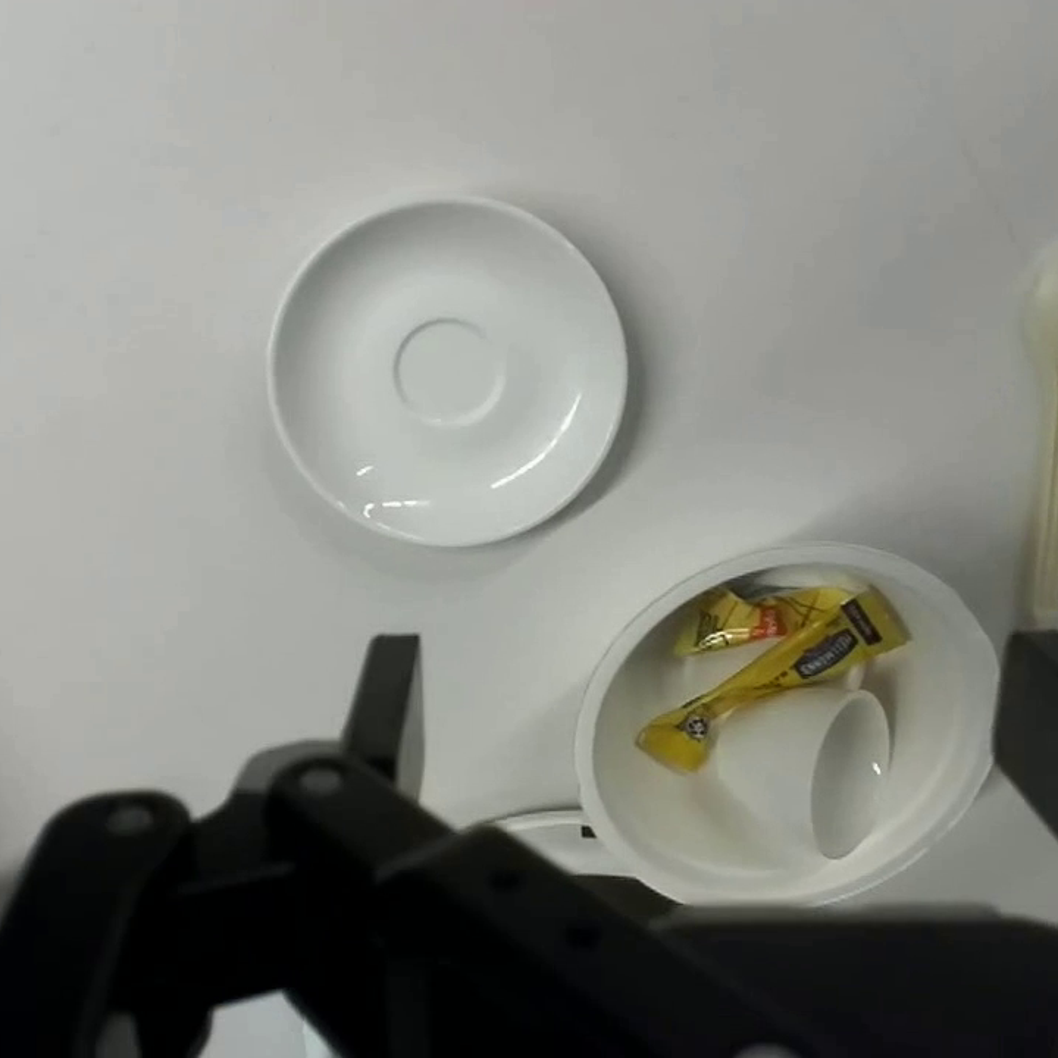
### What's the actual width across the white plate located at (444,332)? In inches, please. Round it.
5 in

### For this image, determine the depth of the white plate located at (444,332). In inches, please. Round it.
15 in

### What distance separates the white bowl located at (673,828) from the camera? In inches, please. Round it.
17 in

